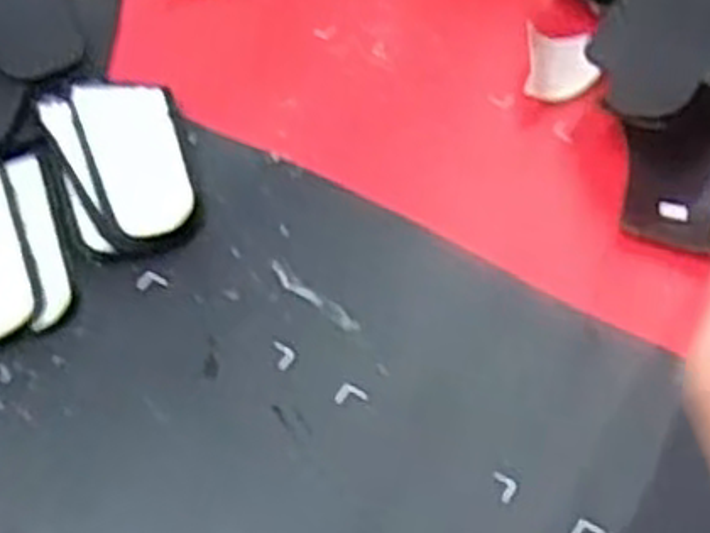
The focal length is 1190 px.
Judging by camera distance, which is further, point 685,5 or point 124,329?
point 685,5

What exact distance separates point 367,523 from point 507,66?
172 mm

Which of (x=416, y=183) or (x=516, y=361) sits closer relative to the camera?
(x=516, y=361)

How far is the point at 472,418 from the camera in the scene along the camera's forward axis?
1.048 ft

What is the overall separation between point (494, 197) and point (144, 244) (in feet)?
0.353

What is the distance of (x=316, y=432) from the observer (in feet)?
1.044

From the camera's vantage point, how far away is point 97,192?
0.364 metres

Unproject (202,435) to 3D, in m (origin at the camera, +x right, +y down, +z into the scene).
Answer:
(-0.041, 0.045, 0.319)

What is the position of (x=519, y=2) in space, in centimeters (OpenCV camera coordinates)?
(5.8, -9.3, 42.3)

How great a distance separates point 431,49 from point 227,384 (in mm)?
149

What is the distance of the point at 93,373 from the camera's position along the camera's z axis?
33.0cm

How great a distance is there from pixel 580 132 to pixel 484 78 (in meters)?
0.038

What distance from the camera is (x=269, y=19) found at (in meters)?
0.426

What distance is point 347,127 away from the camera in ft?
1.273

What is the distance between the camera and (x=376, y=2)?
430 mm

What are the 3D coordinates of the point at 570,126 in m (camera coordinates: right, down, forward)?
(0.070, -0.045, 0.387)

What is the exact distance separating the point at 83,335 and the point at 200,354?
0.034 m

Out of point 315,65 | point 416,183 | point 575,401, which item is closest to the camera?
point 575,401

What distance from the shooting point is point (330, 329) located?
1.106 ft

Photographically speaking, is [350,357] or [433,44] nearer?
[350,357]

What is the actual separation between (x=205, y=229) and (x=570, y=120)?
12.3 cm

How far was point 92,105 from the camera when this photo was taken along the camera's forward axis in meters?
0.385

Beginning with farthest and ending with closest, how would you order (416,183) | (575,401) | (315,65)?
1. (315,65)
2. (416,183)
3. (575,401)
